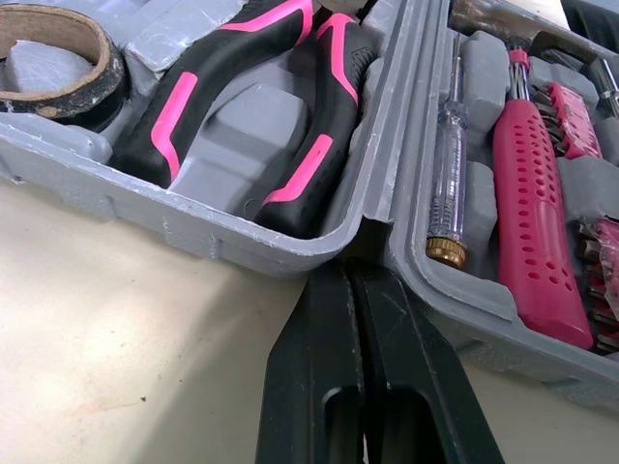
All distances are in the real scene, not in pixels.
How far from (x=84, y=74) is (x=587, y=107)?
202mm

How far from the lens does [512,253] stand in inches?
3.99

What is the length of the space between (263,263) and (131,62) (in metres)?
0.066

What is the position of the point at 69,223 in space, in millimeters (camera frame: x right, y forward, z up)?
(-56, 87, 2)

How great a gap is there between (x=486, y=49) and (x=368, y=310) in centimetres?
14.5

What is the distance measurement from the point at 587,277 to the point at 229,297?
0.103 metres

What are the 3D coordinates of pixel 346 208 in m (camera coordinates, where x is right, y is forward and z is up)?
(0.008, 0.084, 0.005)

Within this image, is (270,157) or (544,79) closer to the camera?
(270,157)

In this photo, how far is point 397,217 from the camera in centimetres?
9.0

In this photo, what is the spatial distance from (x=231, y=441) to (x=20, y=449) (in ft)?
0.119

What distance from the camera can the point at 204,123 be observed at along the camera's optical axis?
103mm

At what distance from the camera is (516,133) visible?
0.434 ft

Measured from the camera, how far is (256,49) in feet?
0.378

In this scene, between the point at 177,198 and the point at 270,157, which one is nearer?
the point at 177,198

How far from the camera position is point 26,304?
7.8cm

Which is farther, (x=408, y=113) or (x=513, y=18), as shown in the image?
(x=513, y=18)

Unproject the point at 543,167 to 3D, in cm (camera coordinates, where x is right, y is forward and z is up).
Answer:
(7.5, 12.2, 2.1)

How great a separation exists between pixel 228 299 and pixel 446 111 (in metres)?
0.098

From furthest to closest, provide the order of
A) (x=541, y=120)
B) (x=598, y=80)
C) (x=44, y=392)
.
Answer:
(x=598, y=80)
(x=541, y=120)
(x=44, y=392)

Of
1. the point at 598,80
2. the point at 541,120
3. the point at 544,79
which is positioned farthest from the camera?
the point at 598,80

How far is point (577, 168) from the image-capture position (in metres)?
0.131

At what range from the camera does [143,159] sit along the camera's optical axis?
0.083 metres

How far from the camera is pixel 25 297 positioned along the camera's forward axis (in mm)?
78
